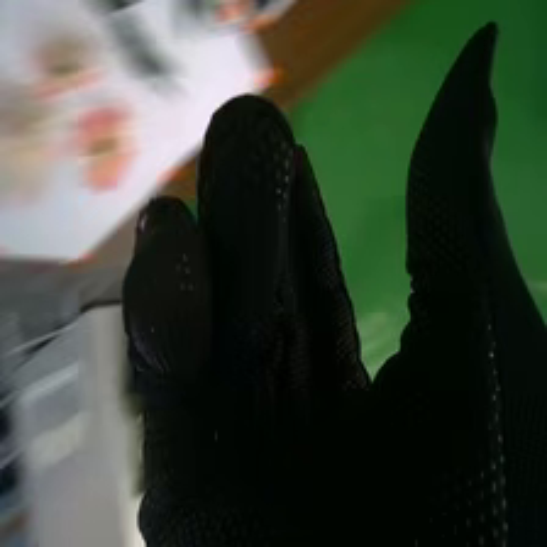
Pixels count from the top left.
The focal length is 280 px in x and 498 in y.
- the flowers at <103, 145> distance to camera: 25.9 centimeters
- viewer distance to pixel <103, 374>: 264.5 centimeters
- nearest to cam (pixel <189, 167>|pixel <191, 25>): Pixel <191, 25>
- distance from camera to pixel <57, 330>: 251.5 centimeters
